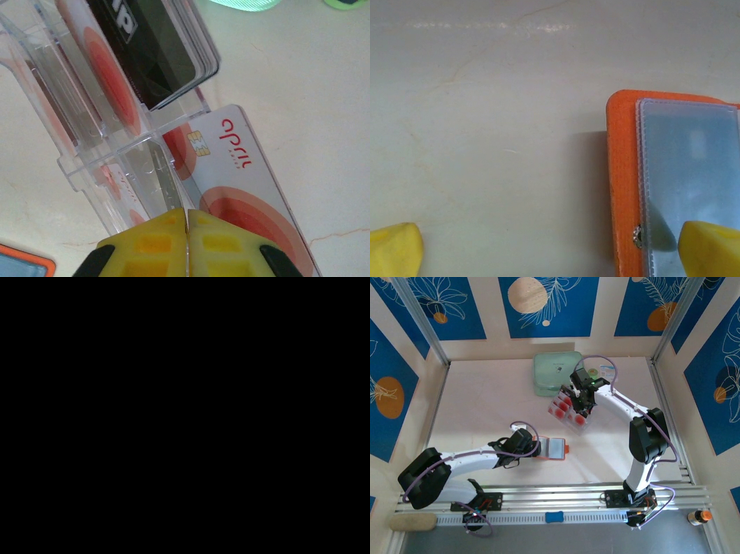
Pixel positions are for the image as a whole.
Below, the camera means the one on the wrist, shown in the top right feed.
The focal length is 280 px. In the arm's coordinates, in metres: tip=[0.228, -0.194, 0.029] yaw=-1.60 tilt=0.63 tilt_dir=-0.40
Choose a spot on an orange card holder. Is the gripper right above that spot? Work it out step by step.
Orange card holder: at (623, 176)
Spot straight below the gripper: (538, 226)
Offset right in the image ~ 0.024 m
Offset up in the image ~ 0.020 m
Image right, in the arm's axes = (cos(yaw), sin(yaw)) = (cos(-1.60), sin(-1.60)) = (-0.029, -1.000)
Image up, in the arm's axes = (-sin(yaw), cos(yaw)) = (1.000, -0.029)
Move = offset right * image right + offset up * image up = 0.024 * (-0.029, -1.000) + 0.020 * (1.000, -0.029) = (0.019, -0.025) m
Goal = tip + move = (0.228, -0.194) + (0.019, -0.025) = (0.247, -0.219) m
Length of the move = sqrt(0.019**2 + (-0.025)**2) = 0.031 m
Lined up (within 0.02 m)? 0.031 >= 0.02, so no
